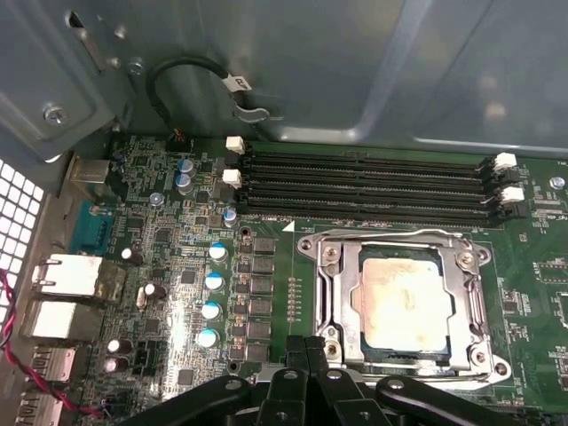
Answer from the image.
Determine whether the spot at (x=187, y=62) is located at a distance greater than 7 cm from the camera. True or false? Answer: True
